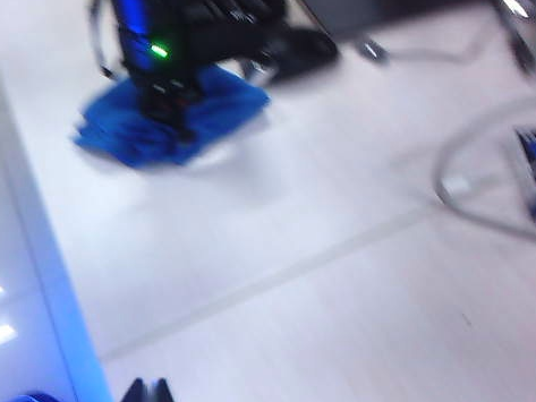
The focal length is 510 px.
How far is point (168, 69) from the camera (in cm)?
42.0
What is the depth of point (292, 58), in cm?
55.8
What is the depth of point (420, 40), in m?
0.61
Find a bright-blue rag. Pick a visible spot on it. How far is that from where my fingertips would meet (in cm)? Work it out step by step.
Where the fingertips would meet: pixel (148, 385), depth ≈ 9.6 cm
Bright-blue rag: pixel (116, 129), depth ≈ 51.4 cm
Forward = object depth − fingertip depth = 51.4 − 9.6 = 41.8 cm
Right of the fingertips ≈ -7.2 cm
Down from the fingertips ≈ -9.3 cm
Straight-line distance = √(forward² + right² + down²) = √(41.8² + (-7.2)² + (-9.3)²) = 43.4 cm
